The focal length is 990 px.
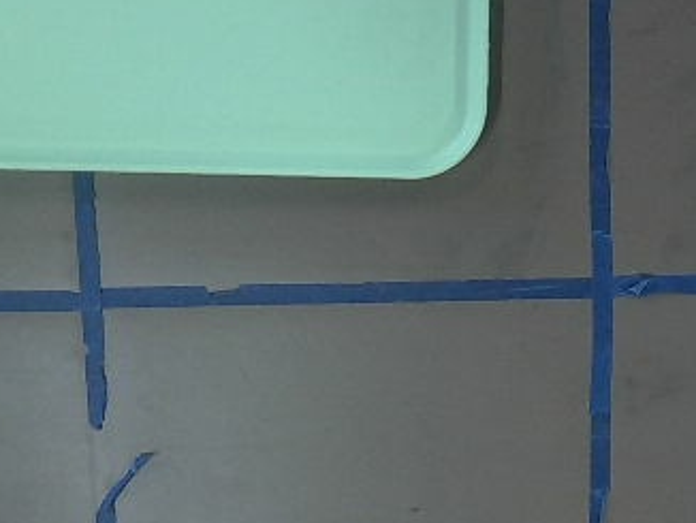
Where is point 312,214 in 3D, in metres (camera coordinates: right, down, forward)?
(-0.016, -0.022, 0.481)

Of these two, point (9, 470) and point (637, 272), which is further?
point (9, 470)

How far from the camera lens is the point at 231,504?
1.624 feet

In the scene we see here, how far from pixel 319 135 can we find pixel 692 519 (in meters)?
0.26

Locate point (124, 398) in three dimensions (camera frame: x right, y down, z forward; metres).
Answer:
(-0.107, 0.067, 0.496)

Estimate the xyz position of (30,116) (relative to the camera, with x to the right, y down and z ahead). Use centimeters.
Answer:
(-14.5, -6.6, 48.8)

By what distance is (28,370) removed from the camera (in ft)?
1.64

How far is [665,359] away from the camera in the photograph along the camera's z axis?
470 millimetres

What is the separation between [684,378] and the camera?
47.0 cm

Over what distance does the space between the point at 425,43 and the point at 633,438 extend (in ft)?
0.71

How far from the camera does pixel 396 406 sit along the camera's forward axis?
1.588ft

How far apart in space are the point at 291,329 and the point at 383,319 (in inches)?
1.75

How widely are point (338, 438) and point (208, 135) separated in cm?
15.7

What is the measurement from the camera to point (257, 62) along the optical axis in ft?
1.56

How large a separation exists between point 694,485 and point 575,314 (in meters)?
0.11

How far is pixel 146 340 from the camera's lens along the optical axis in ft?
1.62

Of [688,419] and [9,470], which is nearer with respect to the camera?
[688,419]

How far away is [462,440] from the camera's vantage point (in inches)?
18.99

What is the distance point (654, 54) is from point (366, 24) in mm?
136

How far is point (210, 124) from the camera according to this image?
48.0 cm
